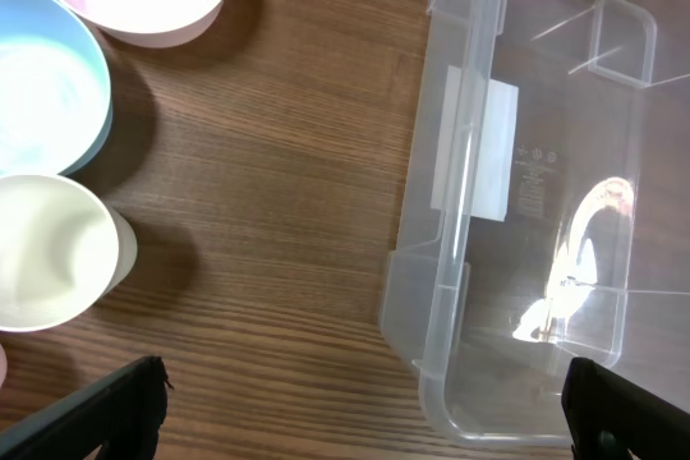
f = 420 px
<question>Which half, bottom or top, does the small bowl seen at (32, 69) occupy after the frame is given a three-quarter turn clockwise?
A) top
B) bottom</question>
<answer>B</answer>
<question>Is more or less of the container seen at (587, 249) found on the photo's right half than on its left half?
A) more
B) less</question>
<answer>A</answer>
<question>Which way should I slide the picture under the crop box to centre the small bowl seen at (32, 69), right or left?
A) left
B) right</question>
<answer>B</answer>
